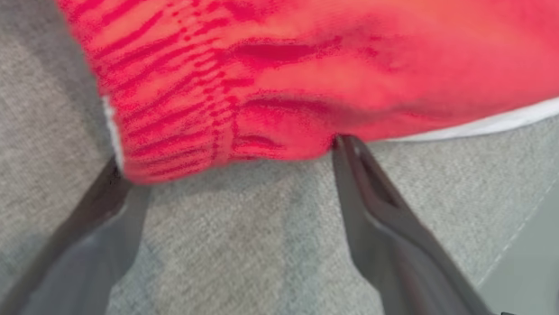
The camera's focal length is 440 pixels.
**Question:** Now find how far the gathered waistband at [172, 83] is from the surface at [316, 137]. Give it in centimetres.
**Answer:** 4.3 cm

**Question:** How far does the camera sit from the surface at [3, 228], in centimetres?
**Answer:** 8.0 cm

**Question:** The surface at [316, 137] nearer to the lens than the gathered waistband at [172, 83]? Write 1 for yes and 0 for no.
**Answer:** 0

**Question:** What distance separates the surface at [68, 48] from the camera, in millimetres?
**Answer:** 89 mm

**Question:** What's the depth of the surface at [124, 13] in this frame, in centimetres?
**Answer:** 7.5 cm

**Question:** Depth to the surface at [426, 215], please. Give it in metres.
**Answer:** 0.143 m

